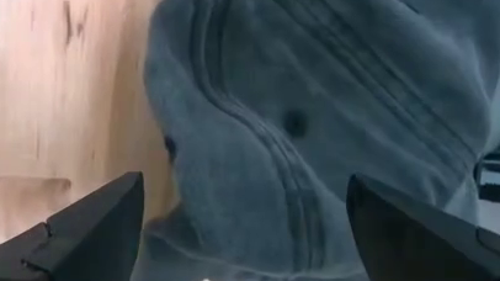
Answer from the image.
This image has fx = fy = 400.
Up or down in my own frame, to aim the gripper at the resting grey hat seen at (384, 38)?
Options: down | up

up

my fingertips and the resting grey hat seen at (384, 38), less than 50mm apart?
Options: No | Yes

No

